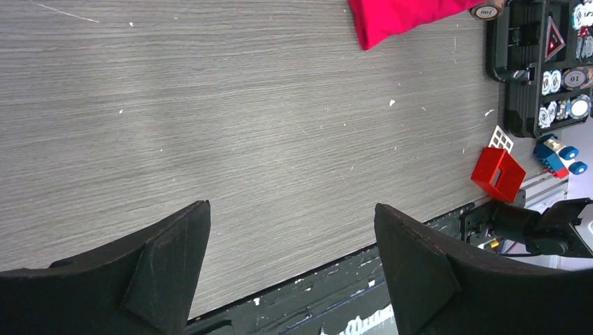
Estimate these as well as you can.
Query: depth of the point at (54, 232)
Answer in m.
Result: 0.245 m
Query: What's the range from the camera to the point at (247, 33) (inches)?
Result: 11.7 in
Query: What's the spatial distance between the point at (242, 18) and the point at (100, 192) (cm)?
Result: 20.6 cm
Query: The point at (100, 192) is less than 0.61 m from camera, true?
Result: Yes
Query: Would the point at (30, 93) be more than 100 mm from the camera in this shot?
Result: Yes
